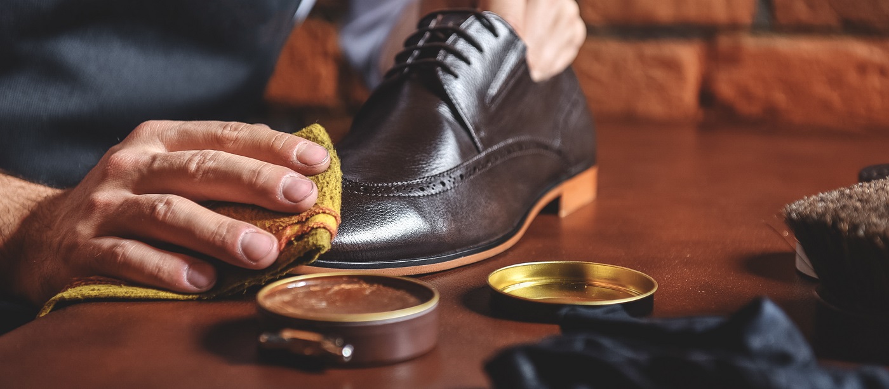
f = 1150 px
1. checking depth order, the orange brick at (642,78) or the yellow polishing cloth at (230,277) nearer the camera?
(a) the orange brick
(b) the yellow polishing cloth
b
2. Of the surface at (16,266) and the leather sole edge, which sits deeper in the scene?
(a) the leather sole edge
(b) the surface at (16,266)
a
3. Is the surface at (249,64) more than 0.4 meters from where the picture was taken?
(a) No
(b) Yes
b
4. The yellow polishing cloth at (230,277) is how far from the orange brick at (642,78)?
(a) 0.31 meters
(b) 0.15 meters
(c) 0.07 meters
(d) 0.66 meters
d
5. What's the distance from my viewpoint to the surface at (314,209)?
(a) 1.01 meters
(b) 0.25 meters
(c) 0.13 meters
(d) 0.50 meters
d
6. Is the surface at (154,208) more than 0.8 meters from where the picture was taken?
(a) Yes
(b) No
b
7. What is the direct line distance between the surface at (154,208) and the leather sole edge at (567,206)?
(a) 0.17 meters
(b) 0.28 meters
(c) 0.10 meters
(d) 0.48 meters
b
8. how far between the surface at (249,64) and the surface at (16,266)
(a) 0.42 meters
(b) 0.26 meters
b
